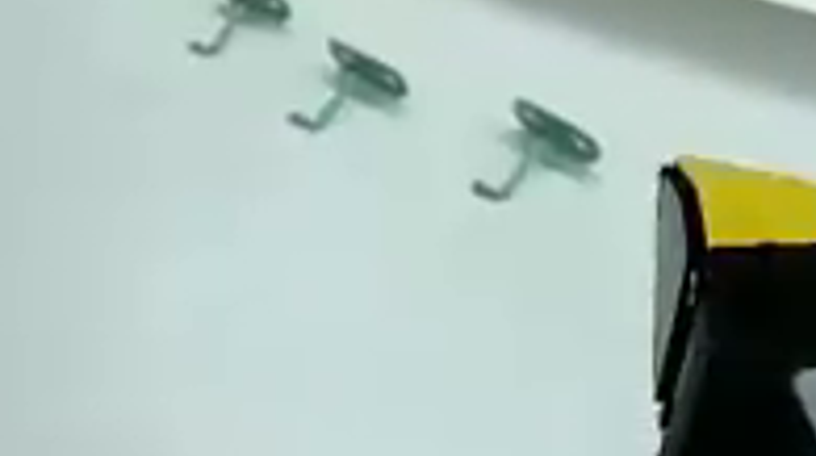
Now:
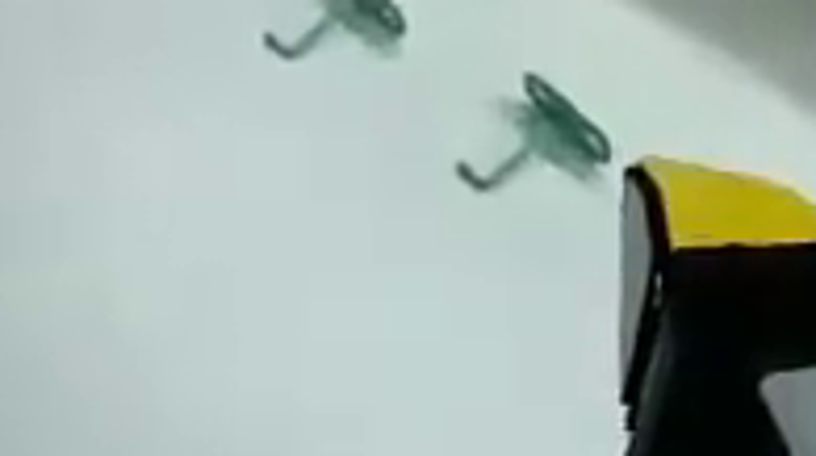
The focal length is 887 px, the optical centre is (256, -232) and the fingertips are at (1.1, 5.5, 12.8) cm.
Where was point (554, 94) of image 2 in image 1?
[543, 113]
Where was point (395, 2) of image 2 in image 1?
[395, 69]
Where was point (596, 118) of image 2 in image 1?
[584, 126]
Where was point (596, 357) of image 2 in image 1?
[626, 348]
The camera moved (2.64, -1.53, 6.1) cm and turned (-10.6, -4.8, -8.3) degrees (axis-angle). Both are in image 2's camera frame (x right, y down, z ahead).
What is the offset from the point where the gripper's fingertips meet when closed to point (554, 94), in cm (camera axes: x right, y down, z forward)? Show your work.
Match in image 1: (543, 113)
Lens distortion: too large to triangulate
Depth ≈ 27.6 cm
Right of the camera ≈ 10.2 cm
Down from the camera ≈ 11.1 cm
Offset = (right, down, depth) - fingertips = (10.2, 11.1, 27.6) - (1.1, 5.5, 12.8) = (9.1, 5.6, 14.8) cm
Between the fingers? no
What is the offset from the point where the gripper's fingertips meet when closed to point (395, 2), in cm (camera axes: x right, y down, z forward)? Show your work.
Match in image 1: (395, 69)
Lens distortion: too large to triangulate
Depth ≈ 34.0 cm
Right of the camera ≈ 5.5 cm
Down from the camera ≈ 9.3 cm
Offset = (right, down, depth) - fingertips = (5.5, 9.3, 34.0) - (1.1, 5.5, 12.8) = (4.4, 3.8, 21.2) cm
Between the fingers? no
